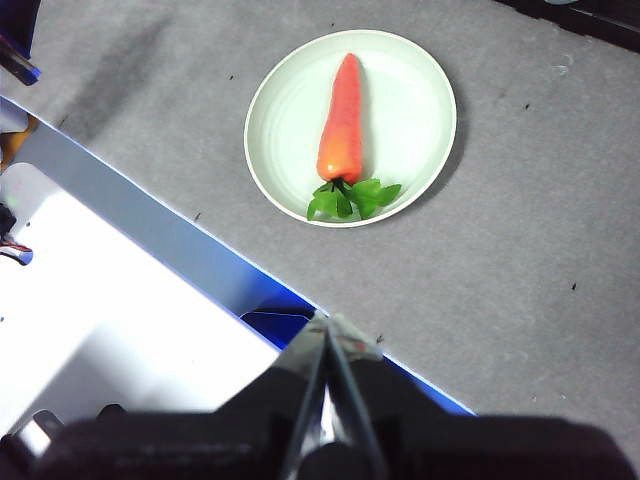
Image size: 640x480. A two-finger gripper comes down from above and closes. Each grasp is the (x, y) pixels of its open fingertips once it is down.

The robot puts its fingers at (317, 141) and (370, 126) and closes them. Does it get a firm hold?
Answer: Yes

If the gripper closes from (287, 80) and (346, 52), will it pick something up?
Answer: No

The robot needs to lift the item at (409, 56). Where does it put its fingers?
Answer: [[311, 148], [375, 121]]

